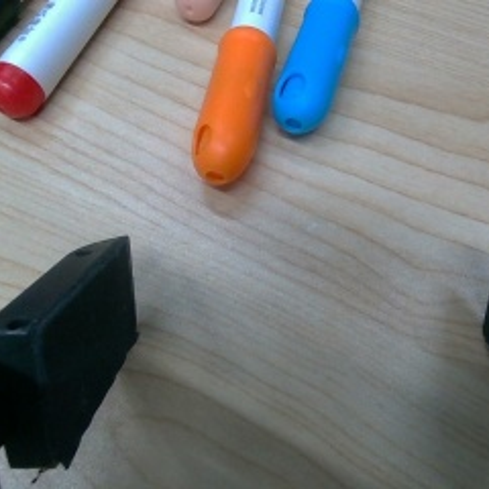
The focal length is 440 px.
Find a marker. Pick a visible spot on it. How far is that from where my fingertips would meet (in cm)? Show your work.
Where the fingertips would meet: at (301, 269), depth ≈ 11.2 cm
Marker: at (237, 92), depth ≈ 11.5 cm
Ahead = object depth − fingertip depth = 11.5 − 11.2 = 0.3 cm
Right of the fingertips ≈ -1.6 cm
Down from the fingertips ≈ -4.6 cm
Distance = √(ahead² + right² + down²) = √(0.3² + (-1.6)² + (-4.6)²) = 4.9 cm
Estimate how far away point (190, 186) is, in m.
0.121
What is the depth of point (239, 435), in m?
0.093
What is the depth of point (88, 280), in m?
0.072
